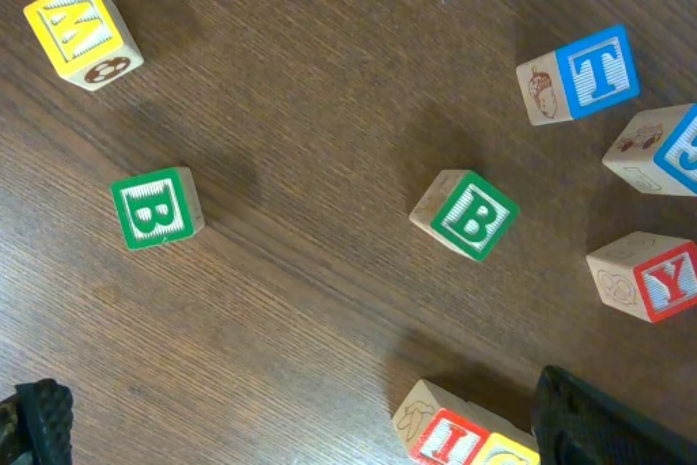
To align with the gripper, the wooden cube located at column 646, row 267 must be shifted in the image frame to the left.
The gripper backs away from the block located at column 576, row 80 by moving to the left.
Vertical direction of the block located at column 576, row 80 from the wooden cube located at column 646, row 267 in the frame: up
